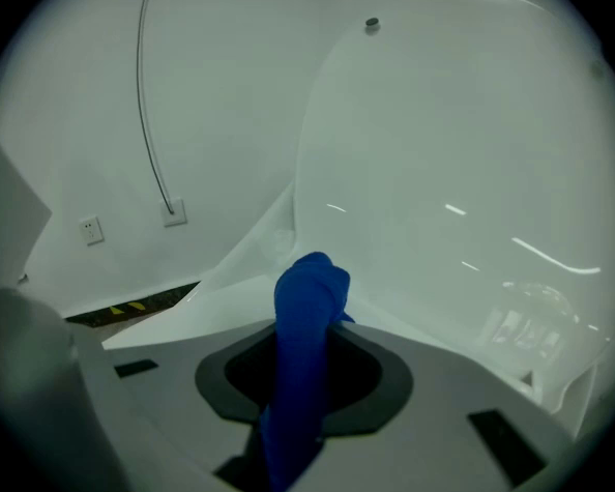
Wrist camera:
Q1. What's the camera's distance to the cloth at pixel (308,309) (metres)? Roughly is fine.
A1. About 0.08 metres

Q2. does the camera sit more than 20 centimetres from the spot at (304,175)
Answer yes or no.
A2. No

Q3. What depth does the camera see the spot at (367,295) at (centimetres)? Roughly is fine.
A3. About 14 centimetres

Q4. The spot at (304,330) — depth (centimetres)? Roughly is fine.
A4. About 7 centimetres

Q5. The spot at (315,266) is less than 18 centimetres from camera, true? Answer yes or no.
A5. Yes

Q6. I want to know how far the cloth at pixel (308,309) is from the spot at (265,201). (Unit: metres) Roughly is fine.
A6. About 0.67 metres

